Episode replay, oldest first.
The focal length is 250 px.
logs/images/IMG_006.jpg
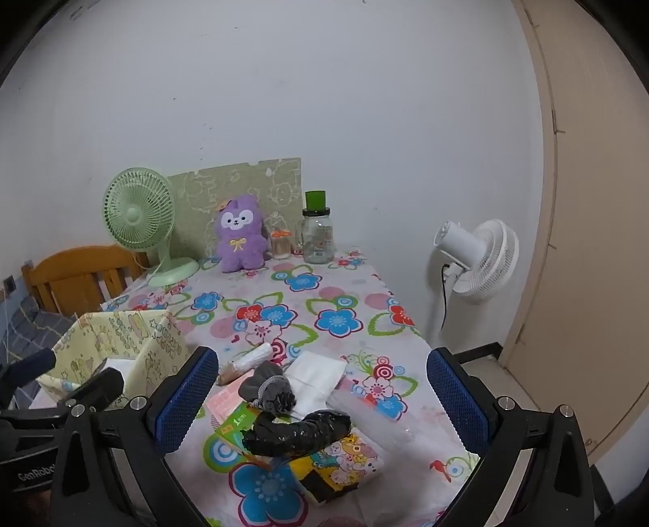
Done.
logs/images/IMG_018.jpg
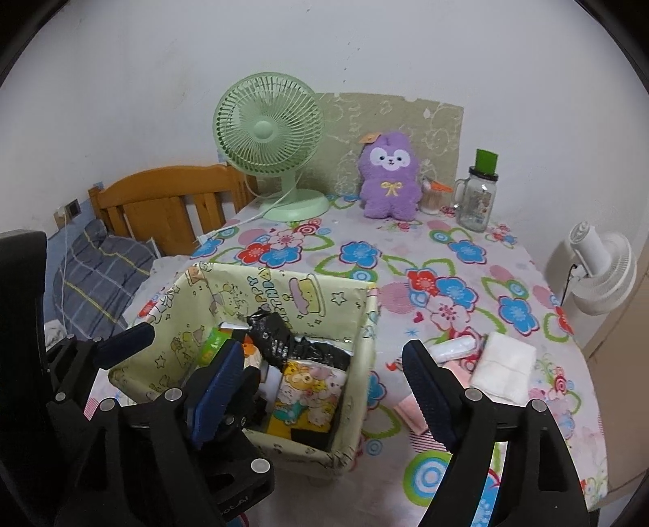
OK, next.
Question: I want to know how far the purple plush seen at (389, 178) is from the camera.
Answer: Estimated at 521 mm.

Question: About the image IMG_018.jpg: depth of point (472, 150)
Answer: Around 537 mm.

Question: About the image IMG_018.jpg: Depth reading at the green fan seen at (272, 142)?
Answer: The depth is 421 mm.

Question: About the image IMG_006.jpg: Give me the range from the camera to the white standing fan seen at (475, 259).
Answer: 680 mm.

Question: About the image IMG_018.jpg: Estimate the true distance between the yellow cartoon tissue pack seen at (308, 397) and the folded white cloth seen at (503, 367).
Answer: approx 216 mm

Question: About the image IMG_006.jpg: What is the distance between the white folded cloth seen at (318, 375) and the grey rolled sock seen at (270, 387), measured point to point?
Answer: I'd say 66 mm.

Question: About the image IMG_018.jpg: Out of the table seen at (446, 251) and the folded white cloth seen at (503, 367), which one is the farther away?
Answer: the table

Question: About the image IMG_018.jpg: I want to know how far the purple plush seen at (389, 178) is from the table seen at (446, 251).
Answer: Roughly 204 mm in a straight line.

